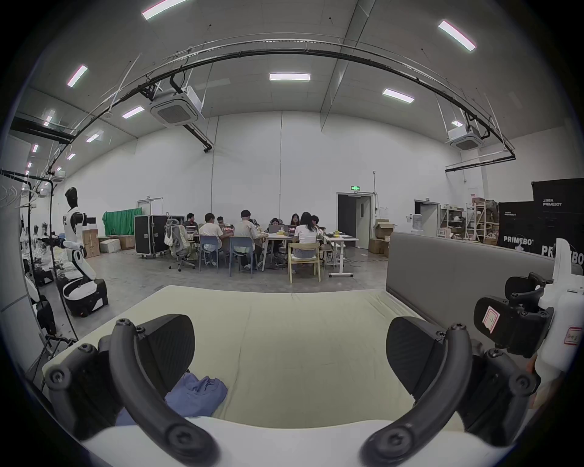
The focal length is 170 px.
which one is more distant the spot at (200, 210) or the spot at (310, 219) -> the spot at (200, 210)
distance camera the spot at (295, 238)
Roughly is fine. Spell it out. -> ten feet
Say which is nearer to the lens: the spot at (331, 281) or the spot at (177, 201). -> the spot at (331, 281)
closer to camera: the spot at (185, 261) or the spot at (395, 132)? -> the spot at (185, 261)
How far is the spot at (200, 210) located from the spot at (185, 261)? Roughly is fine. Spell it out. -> ten feet
